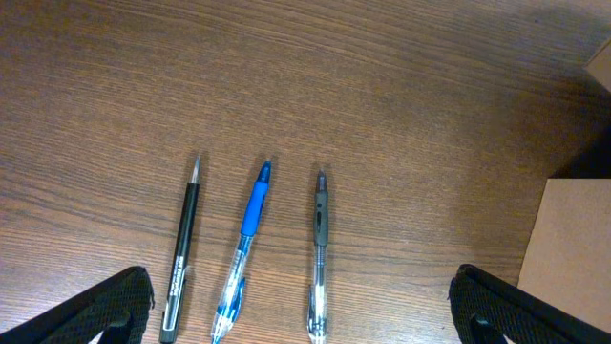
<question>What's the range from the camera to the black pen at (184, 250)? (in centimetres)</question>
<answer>22.4 centimetres</answer>
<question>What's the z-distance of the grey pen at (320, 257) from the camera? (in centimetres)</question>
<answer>23.7 centimetres</answer>
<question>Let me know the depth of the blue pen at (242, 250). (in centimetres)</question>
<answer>22.9 centimetres</answer>
